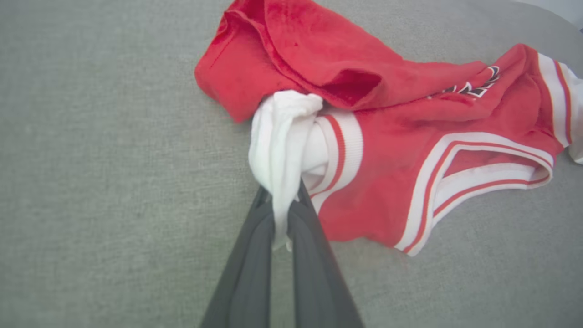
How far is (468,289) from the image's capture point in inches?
6.15

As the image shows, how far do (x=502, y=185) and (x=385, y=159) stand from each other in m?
0.135

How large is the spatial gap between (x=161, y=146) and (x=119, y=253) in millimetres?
72

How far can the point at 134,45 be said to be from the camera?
195 millimetres

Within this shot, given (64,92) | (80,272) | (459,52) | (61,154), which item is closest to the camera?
(80,272)

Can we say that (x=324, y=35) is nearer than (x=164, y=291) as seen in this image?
No

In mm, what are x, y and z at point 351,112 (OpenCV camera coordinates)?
(38, -27, 135)

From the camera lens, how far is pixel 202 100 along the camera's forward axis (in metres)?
0.177

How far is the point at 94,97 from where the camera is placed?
0.166 m

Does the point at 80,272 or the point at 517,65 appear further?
the point at 517,65

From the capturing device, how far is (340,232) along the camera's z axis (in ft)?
0.486

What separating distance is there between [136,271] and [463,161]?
0.249 meters

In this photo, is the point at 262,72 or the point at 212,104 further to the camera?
the point at 212,104

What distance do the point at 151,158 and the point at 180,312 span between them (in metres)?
0.098

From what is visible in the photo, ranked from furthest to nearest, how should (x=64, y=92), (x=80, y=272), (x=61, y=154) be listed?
(x=64, y=92) → (x=61, y=154) → (x=80, y=272)

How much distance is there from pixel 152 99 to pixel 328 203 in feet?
0.505

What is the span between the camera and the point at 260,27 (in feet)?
0.460

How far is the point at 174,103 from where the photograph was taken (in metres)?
0.173

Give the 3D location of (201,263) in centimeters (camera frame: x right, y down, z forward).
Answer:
(-5.4, 6.4, 13.3)

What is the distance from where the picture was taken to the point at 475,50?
0.267 meters

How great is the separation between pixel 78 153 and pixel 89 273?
79mm

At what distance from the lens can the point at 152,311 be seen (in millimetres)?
121

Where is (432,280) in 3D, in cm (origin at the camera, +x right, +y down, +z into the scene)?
(10.1, 8.8, 15.4)
